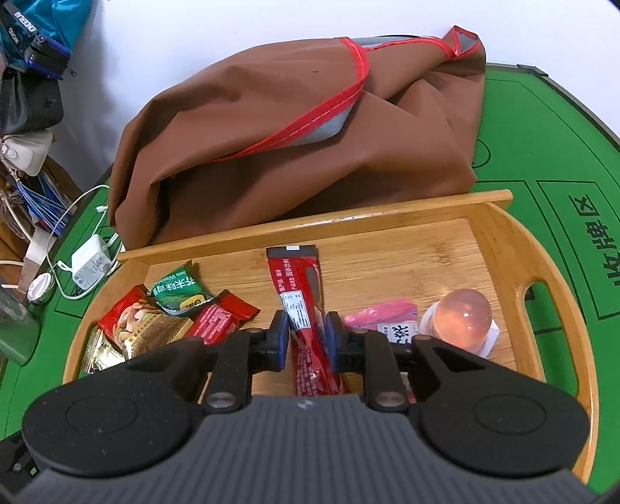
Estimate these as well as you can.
| estimated depth of point [417, 68] | 24.1 centimetres |
| point [385, 189]–point [375, 73] distance | 12.4 centimetres |
| camera depth of point [385, 189] | 20.2 centimetres |
